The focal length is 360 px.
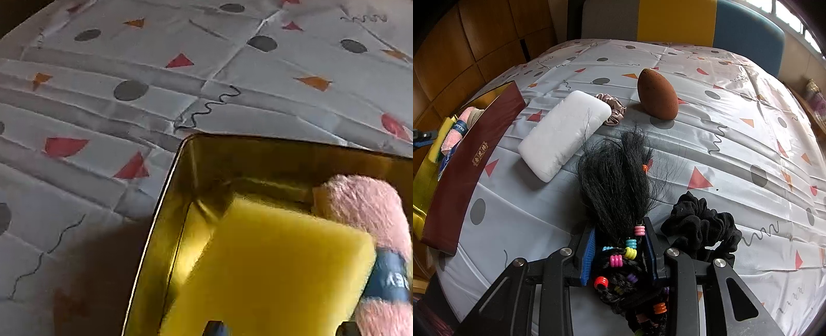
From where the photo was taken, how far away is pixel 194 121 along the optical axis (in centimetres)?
27.4

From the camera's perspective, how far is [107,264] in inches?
7.91

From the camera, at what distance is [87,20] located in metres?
0.409

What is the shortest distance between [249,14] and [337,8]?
0.116 m

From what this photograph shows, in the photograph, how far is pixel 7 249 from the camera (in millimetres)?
209

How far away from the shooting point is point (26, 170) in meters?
0.252

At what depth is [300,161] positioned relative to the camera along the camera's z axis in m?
0.200

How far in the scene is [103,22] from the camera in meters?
0.400

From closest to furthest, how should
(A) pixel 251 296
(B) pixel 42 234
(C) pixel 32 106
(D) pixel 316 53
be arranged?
(A) pixel 251 296, (B) pixel 42 234, (C) pixel 32 106, (D) pixel 316 53

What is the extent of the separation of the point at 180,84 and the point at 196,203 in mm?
129

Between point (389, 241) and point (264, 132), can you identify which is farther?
point (264, 132)

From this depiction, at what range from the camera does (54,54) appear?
0.358 meters

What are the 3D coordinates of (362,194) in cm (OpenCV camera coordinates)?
(7.8, 1.2, 16.9)

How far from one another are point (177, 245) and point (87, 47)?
263mm

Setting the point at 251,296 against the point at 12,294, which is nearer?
the point at 251,296

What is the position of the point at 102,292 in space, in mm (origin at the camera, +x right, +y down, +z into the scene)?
(-61, 66, 189)

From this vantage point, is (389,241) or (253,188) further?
(253,188)

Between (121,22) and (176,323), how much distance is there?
1.179ft

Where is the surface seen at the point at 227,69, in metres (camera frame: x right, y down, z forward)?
(0.016, -0.089, 0.320)

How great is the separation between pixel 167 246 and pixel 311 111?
16.6 centimetres

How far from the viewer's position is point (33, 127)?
0.283 metres

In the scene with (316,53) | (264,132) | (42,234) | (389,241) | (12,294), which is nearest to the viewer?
(389,241)

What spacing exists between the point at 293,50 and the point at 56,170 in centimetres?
24.1
